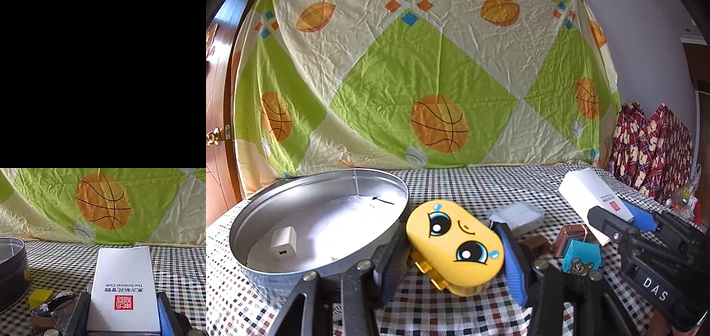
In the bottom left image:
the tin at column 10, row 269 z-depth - 26.2 cm
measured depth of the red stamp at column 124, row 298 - 11.1 cm
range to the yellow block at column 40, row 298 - 24.9 cm
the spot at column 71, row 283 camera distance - 34.3 cm
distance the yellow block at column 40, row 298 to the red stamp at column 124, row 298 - 17.3 cm
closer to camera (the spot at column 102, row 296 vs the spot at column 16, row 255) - the spot at column 102, row 296
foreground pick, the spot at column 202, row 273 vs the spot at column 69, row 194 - the spot at column 202, row 273
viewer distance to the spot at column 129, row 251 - 14.4 cm
